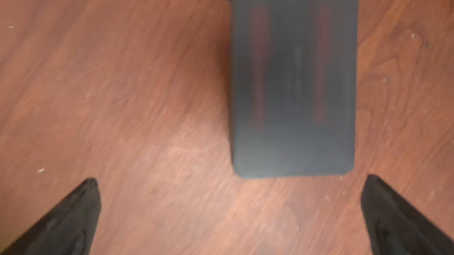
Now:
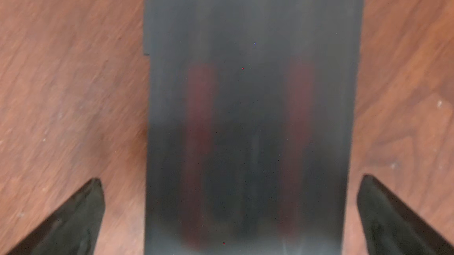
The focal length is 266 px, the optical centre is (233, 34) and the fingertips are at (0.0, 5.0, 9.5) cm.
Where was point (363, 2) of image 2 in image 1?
out of view
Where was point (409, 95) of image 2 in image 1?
[392, 31]
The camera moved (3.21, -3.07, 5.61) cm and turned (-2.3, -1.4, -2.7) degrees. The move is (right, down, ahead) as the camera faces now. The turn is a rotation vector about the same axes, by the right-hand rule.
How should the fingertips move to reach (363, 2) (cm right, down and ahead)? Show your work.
Same point in image 1: out of view, so can't triangulate
Depth ≈ 11.1 cm
Right of the camera = (x - centre x) · depth / focal length = (363 - 233) · 11.1 / 266 = 5.4 cm
Down from the camera = (y - centre y) · depth / focal length = (2 - 34) · 11.1 / 266 = -1.3 cm
Offset = (right, down, depth) - fingertips = (5.4, -1.3, 11.1) - (0.0, 5.0, 9.5) = (5.4, -6.3, 1.6) cm
Between the fingers? no
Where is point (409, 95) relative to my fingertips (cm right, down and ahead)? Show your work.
Same point in image 1: (392, 31)
Lens distortion: small
Without the rotation = (392, 31) rotated by (2.3, 1.4, 2.7) degrees = (401, 28)
Disparity in y = 28 - 95 = -67 px
Pixels from centre = 28 - 34 = -6 px
Depth = (focal length · move down - pixels from centre · move ahead) / disparity = (266 · (-3.07) - (-6) · 5.61) / (-67) = (-816.62 - (-33.66)) / (-67) = -782.96 / (-67) = 11.7 cm
Right of the camera ≈ 7.8 cm
Down from the camera ≈ 2.5 cm
Offset = (right, down, depth) - fingertips = (7.8, 2.5, 11.7) - (0.0, 5.0, 9.5) = (7.8, -2.5, 2.2) cm
Between the fingers? no
